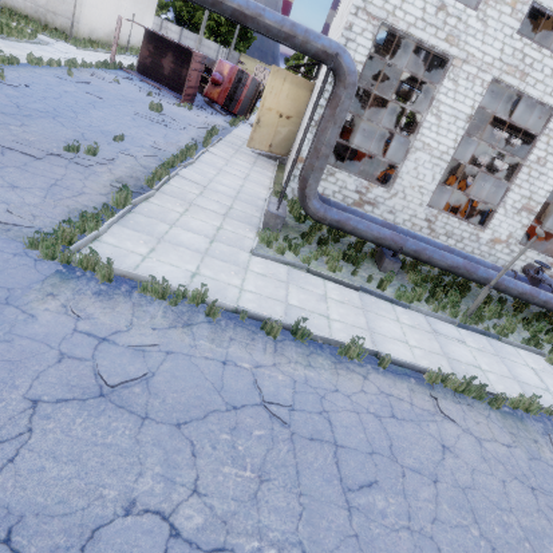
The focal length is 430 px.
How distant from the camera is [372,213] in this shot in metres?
17.1

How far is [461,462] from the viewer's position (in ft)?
21.6

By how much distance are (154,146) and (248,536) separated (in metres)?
14.7

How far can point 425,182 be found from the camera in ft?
54.0

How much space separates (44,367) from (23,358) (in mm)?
288

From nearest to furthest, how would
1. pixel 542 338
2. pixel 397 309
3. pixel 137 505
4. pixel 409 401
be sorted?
1. pixel 137 505
2. pixel 409 401
3. pixel 397 309
4. pixel 542 338

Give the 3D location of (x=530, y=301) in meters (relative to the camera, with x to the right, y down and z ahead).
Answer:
(8.61, 0.87, 13.55)

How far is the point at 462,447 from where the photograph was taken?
6908 millimetres

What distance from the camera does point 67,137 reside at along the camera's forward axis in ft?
45.7

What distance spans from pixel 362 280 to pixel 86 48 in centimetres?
3047

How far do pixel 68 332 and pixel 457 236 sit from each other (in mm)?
15377

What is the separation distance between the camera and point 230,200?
14297 millimetres

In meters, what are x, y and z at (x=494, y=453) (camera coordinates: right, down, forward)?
(3.84, 3.10, 7.07)

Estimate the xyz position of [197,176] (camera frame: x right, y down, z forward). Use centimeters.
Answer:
(-261, -342, 1513)

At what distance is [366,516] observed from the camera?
5.14 meters

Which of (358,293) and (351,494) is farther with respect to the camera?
(358,293)

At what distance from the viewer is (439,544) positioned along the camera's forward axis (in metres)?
5.10

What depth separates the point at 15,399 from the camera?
5.13 m

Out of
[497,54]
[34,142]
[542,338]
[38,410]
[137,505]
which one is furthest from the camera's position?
[497,54]

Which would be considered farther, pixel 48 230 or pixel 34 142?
pixel 34 142

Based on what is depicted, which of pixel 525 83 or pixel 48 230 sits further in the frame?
pixel 525 83

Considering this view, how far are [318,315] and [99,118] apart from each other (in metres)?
12.9

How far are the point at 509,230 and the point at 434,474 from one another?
1411 cm
